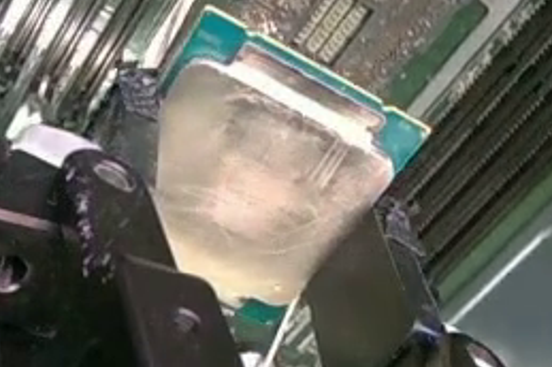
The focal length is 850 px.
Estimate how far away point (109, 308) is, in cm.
8.8
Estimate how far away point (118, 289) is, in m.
0.088
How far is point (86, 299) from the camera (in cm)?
9.6
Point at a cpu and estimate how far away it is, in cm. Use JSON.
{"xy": [271, 180], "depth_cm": 14.6}
